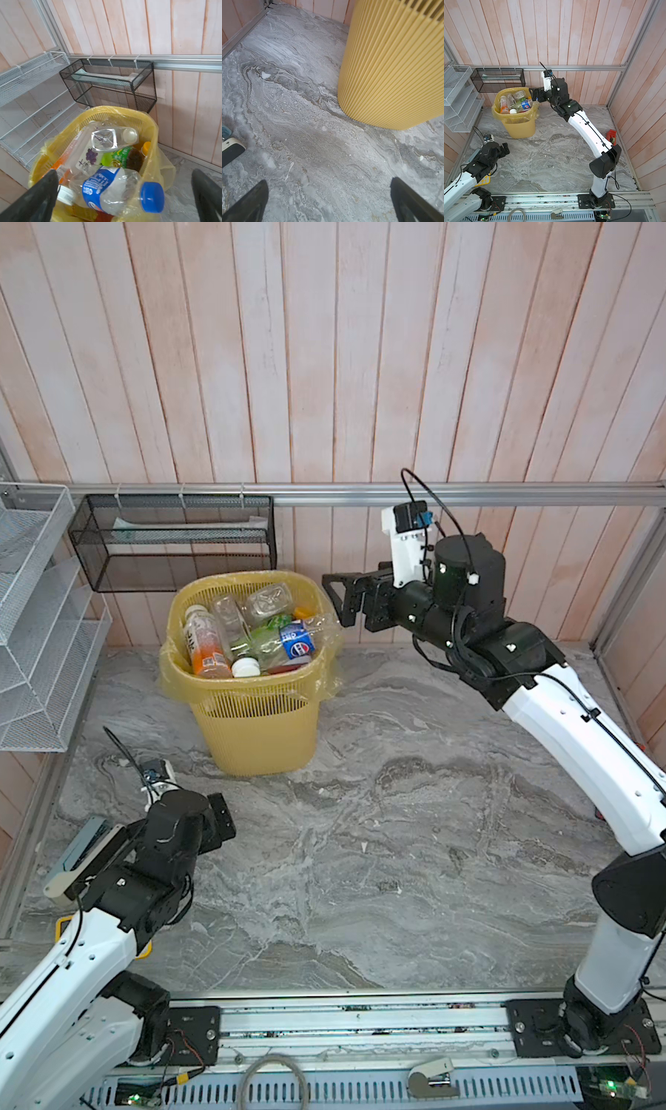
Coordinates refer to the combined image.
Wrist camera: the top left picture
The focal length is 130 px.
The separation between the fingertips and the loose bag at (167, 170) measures 0.243 m.
